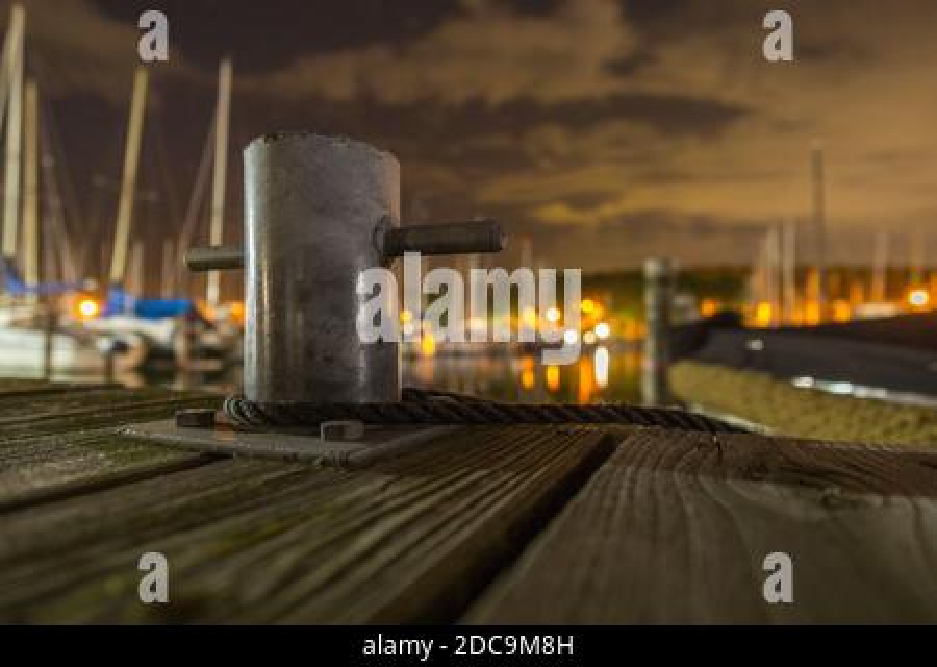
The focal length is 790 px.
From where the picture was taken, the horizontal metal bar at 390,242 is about 53.9 cm away.
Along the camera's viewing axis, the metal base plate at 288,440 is 46.6 cm out.
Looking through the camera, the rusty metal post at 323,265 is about 52.4 cm away.
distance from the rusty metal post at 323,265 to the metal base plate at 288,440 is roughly 12.3 cm
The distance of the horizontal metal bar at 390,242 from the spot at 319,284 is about 5.6 cm.
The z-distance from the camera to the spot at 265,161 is 53.6 cm.
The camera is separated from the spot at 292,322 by 52.4 cm.
